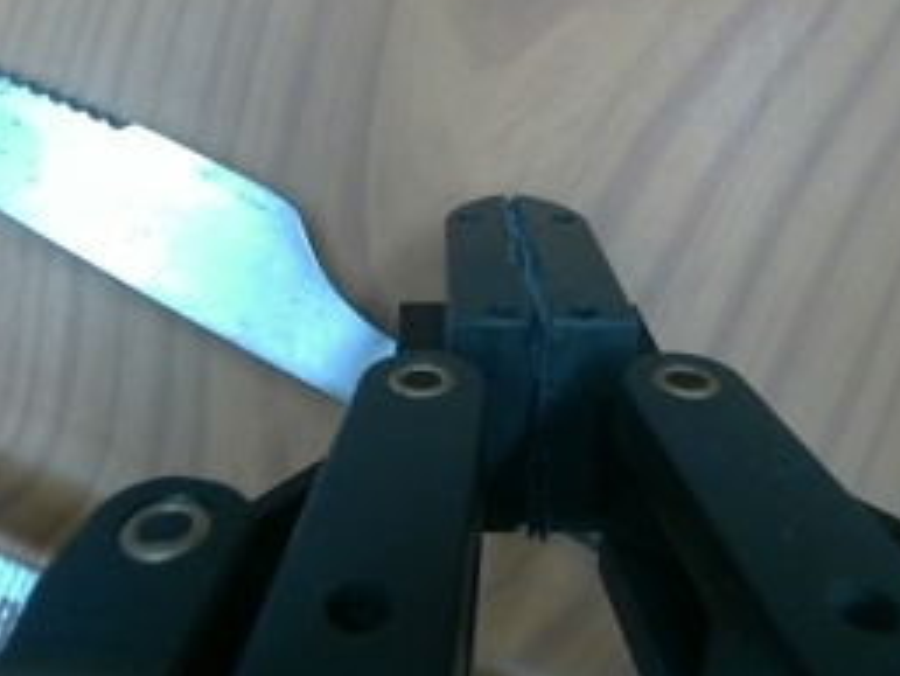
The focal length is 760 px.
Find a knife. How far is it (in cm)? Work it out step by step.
Position in the image: (117, 194)
Edges: (25, 222), (85, 111)
Size in pixels = √((85 - 25)² + (222 - 111)²) = 126 px
Actual size ≈ 1.8 cm
Depth = focal length × actual size / size in pixels = 760 × 1.8 / 126 = 10.9 cm
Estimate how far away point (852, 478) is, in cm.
11.2
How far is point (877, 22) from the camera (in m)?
0.115
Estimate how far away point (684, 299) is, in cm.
11.2
